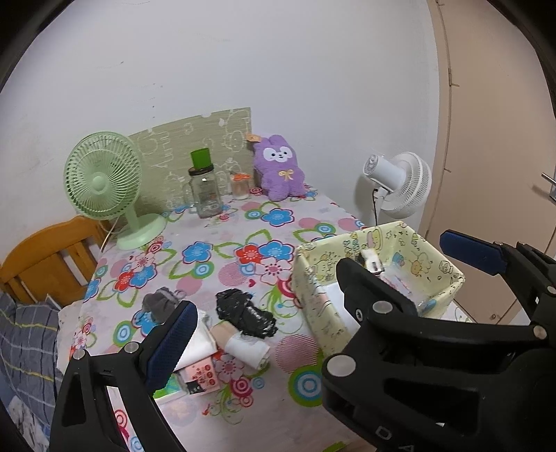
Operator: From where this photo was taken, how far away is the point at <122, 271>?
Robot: ~16.1 inches.
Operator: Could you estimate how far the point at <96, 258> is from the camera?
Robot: ~23.4 inches.
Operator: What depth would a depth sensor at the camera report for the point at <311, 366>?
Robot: ~9.5 inches.
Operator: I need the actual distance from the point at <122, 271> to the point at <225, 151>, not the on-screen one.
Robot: ~18.5 inches.
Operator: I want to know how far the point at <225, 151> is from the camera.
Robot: ~24.7 inches.
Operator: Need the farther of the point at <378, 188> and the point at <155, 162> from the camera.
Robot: The point at <378, 188>.
